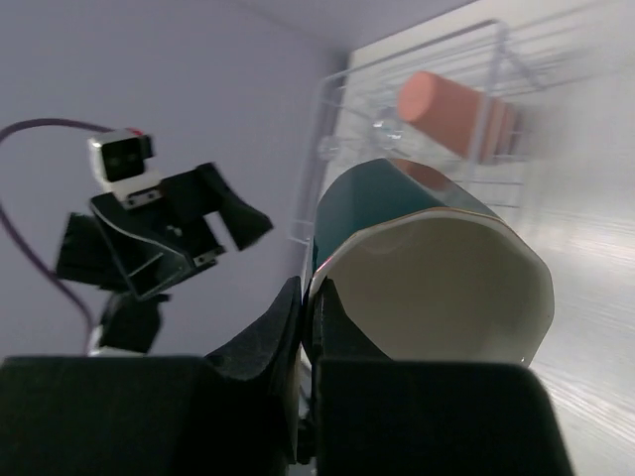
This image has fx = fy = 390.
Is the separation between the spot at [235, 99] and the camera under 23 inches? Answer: no
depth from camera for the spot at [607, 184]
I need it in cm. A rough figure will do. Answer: 40 centimeters
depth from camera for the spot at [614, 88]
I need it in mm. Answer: 409 millimeters
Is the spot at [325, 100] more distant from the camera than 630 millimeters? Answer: yes
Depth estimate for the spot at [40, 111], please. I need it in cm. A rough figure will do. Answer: 66 centimeters
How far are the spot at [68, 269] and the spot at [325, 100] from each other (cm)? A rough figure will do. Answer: 69 centimeters
